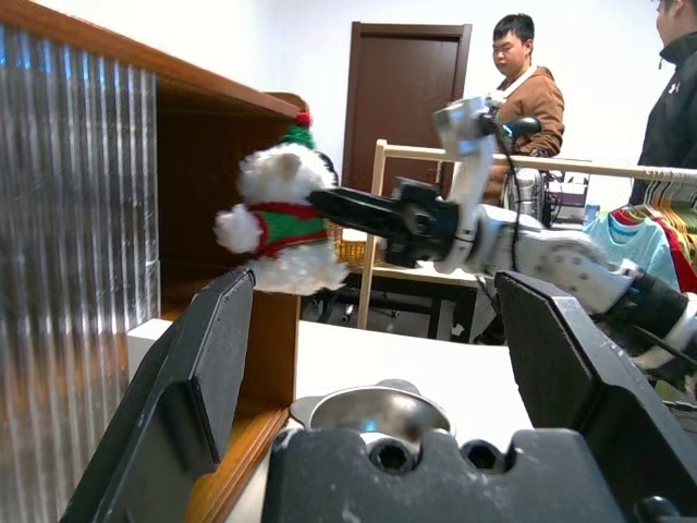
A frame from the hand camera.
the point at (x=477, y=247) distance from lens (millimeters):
333
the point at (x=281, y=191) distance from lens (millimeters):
269
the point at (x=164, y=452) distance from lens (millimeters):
64
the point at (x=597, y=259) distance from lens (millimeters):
307
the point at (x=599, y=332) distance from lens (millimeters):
78
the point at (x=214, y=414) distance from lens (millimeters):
74
